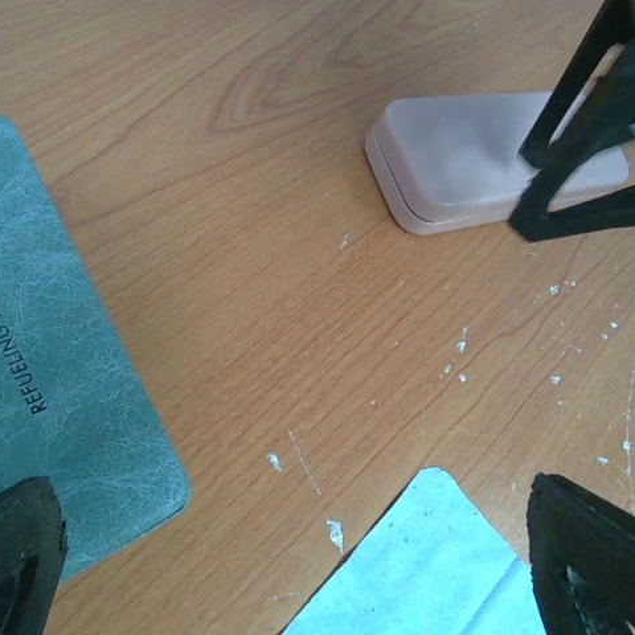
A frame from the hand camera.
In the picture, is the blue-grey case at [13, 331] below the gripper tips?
No.
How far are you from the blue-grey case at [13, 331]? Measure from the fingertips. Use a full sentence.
From the end effector fingertips to the blue-grey case at [13, 331] it is 118 millimetres.
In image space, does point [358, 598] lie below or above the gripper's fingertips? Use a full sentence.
Point [358, 598] appears below the gripper's fingertips in the image.
